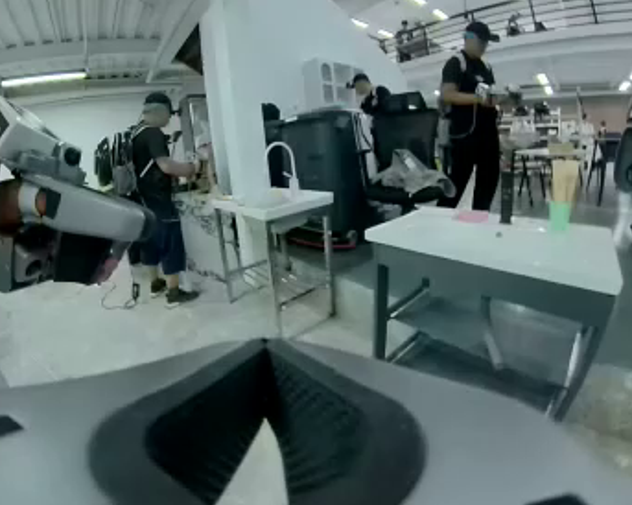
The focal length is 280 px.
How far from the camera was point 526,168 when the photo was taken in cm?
267.6

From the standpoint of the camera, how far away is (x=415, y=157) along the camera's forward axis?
202.0cm

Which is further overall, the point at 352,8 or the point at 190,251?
the point at 352,8

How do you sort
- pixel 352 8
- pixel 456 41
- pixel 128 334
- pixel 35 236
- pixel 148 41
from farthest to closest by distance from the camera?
pixel 352 8, pixel 456 41, pixel 148 41, pixel 128 334, pixel 35 236

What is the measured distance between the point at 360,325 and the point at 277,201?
3.013 ft

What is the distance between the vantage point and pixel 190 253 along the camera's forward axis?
2.162 m

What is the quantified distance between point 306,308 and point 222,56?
195.6 cm

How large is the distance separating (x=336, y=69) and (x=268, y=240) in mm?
2977

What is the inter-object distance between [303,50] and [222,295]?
3.005 metres

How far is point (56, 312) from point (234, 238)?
172.7 centimetres

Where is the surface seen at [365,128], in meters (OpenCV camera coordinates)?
(0.423, -0.982, 2.091)

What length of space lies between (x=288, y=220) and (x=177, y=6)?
110.26 inches

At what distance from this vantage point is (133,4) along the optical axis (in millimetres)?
1773

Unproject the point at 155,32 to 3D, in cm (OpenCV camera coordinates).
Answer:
(-200.6, -279.6, 248.3)

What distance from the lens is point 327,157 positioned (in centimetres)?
188.3

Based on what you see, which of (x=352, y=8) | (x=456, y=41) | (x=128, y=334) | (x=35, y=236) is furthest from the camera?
(x=352, y=8)

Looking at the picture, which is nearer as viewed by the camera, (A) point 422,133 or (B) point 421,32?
(A) point 422,133

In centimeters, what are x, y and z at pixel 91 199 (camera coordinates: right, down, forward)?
(-15.7, -3.2, 15.4)

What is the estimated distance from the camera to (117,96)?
11.527 feet

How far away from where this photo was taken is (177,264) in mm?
1935

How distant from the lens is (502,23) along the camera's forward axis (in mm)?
4515

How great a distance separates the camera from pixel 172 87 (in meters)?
3.889

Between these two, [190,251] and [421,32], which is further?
[421,32]
